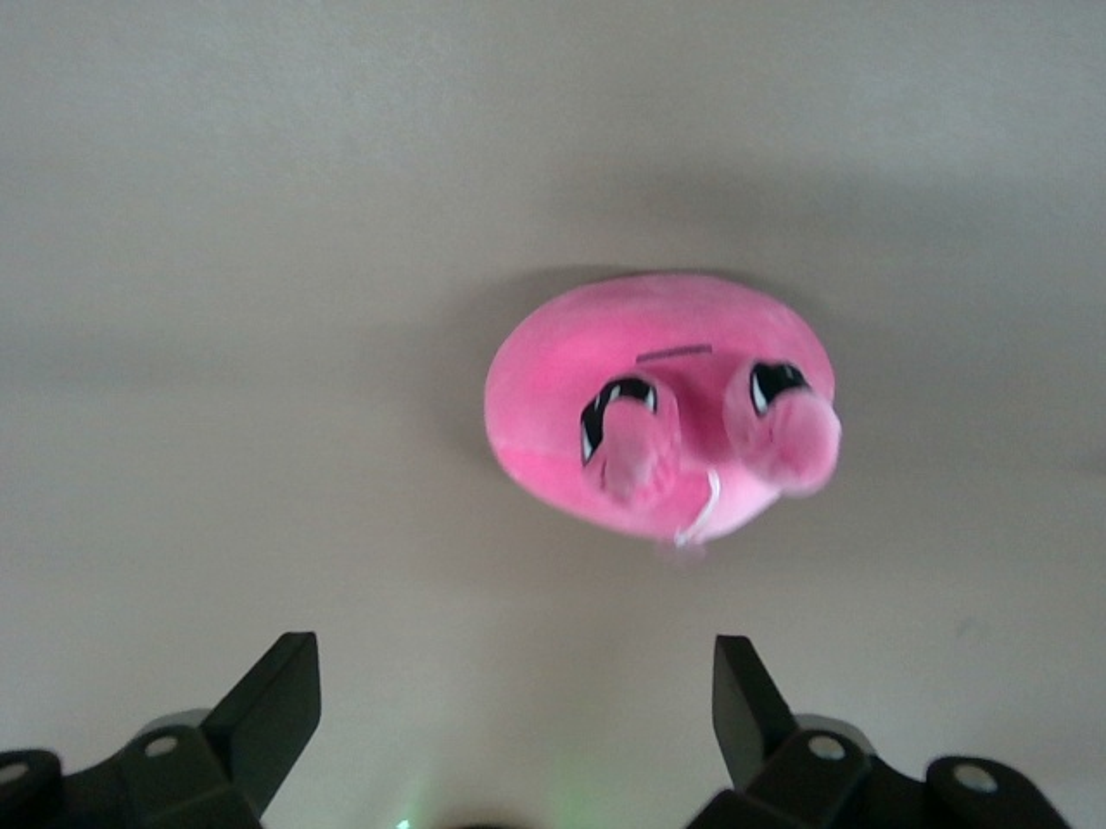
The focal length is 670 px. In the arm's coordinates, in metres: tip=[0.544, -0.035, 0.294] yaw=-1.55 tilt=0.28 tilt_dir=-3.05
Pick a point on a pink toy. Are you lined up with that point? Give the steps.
Pink toy: at (659, 405)
Going straight down, the gripper lands at: (528, 413)
Gap right in the image ≈ 0.054 m
Gap up in the image ≈ 0.026 m
Image right, in the arm's axes = (cos(yaw), sin(yaw)) = (cos(-1.55), sin(-1.55)) = (0.021, -1.000)
Image up, in the arm's axes = (-sin(yaw), cos(yaw)) = (1.000, 0.021)
Move = gap right × image right + gap up × image up = 0.054 × (0.021, -1.000) + 0.026 × (1.000, 0.021) = (0.027, -0.053) m
Goal = tip + move = (0.544, -0.035) + (0.027, -0.053) = (0.571, -0.088) m
Length of the move = √(0.027² + (-0.053)²) = 0.059 m
Lined up (within 0.02 m)? 0.059 ≥ 0.02, so no
